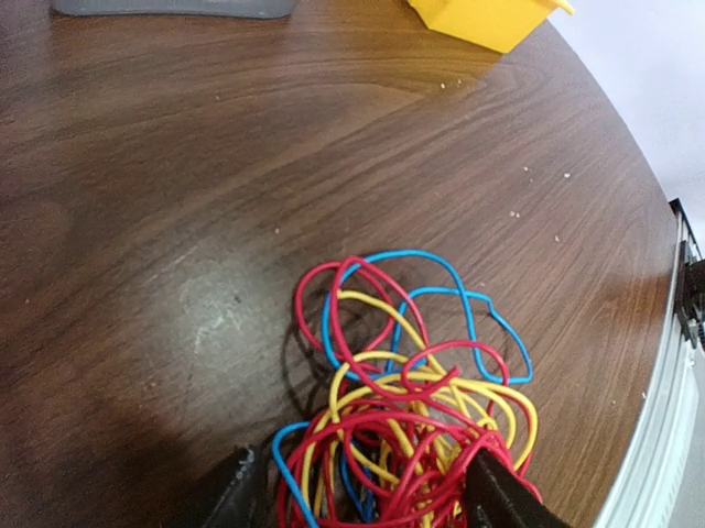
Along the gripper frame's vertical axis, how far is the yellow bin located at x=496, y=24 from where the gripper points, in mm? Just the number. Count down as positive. -170
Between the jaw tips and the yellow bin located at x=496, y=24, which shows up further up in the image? the yellow bin located at x=496, y=24
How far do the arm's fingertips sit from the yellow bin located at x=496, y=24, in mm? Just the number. 304
